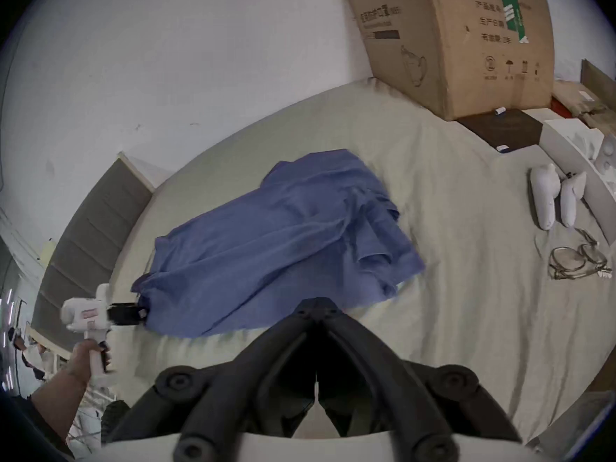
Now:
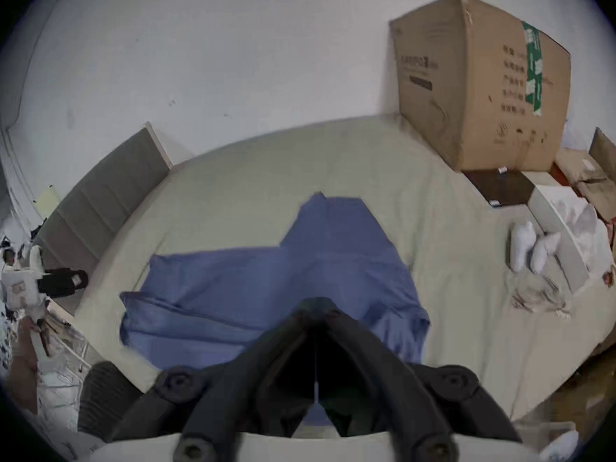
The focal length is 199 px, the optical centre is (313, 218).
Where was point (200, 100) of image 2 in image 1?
[165, 115]
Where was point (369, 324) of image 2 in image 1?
hidden
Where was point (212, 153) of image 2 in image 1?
[189, 165]
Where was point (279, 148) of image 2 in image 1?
[250, 142]
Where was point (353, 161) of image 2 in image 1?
[326, 134]
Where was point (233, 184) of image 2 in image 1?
[207, 191]
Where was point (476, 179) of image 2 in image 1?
[473, 125]
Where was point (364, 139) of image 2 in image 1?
[338, 109]
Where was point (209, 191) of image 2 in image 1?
[185, 204]
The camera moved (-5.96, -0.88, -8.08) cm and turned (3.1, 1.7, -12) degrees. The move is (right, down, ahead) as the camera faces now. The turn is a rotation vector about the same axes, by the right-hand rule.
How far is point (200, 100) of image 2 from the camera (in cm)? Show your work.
In image 1: (165, 115)
Lens distortion: too large to triangulate
Depth ≈ 88.0 cm
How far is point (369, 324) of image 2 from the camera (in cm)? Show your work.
In image 1: hidden, so can't triangulate
Depth ≈ 26.4 cm
